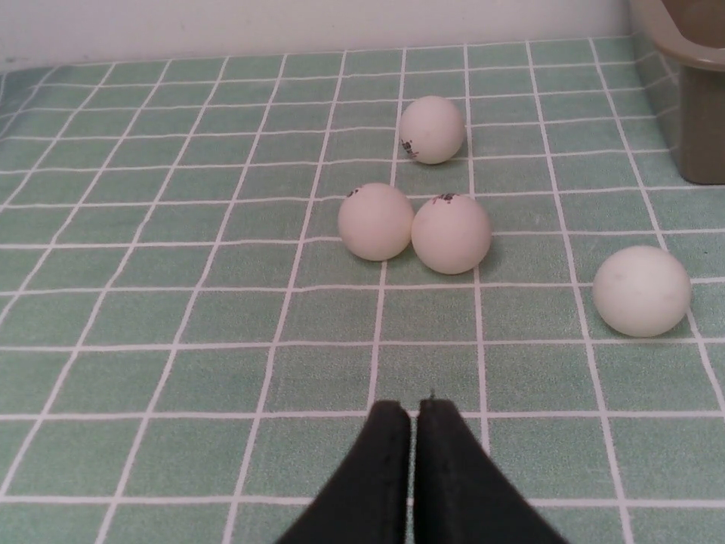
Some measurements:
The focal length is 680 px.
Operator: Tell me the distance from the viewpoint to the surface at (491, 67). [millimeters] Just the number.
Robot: 471
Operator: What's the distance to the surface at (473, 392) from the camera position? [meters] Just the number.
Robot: 0.278
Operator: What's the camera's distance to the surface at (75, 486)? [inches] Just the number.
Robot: 10.5
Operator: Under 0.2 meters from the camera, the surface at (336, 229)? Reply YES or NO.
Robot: NO
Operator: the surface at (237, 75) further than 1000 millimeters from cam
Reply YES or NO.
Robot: NO
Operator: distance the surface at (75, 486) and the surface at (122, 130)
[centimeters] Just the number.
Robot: 26.1
